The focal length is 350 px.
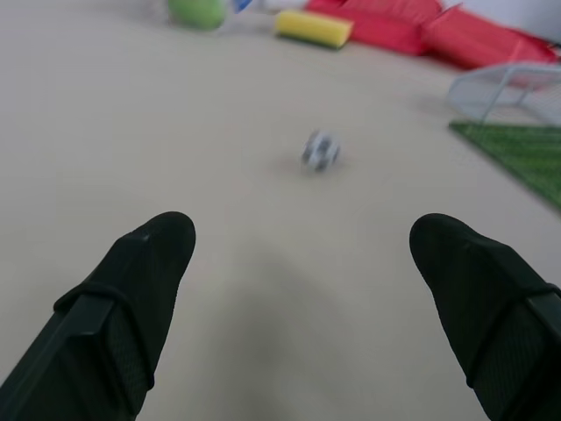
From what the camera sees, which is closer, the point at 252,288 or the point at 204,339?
the point at 204,339

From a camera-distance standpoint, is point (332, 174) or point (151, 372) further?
point (332, 174)

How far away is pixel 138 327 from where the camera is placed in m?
0.07

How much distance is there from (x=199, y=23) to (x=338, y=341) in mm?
484

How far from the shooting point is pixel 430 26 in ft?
1.75

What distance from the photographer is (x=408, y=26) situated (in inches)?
21.25

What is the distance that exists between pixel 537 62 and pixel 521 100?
10.6 cm

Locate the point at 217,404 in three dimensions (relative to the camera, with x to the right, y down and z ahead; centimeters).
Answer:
(-1.8, 5.4, 9.6)

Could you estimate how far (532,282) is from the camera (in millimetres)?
65

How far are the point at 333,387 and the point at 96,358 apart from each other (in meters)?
0.07

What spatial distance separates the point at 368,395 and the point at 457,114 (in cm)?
31.7

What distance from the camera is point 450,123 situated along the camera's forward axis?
313mm

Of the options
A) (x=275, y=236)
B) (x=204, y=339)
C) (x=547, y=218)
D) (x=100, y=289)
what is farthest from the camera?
(x=547, y=218)

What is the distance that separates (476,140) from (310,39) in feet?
1.02

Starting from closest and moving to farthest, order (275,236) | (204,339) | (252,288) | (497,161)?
(204,339), (252,288), (275,236), (497,161)

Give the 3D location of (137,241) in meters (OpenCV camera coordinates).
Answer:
(-0.031, 0.006, 0.074)

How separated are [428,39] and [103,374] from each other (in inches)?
23.78

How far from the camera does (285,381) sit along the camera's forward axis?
0.11m

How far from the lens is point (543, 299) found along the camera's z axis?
0.06 meters

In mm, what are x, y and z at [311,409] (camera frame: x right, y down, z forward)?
(9, 59, 102)

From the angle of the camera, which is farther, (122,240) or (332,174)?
(332,174)

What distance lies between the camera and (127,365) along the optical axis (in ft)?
0.21

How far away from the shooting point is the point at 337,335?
0.12 metres
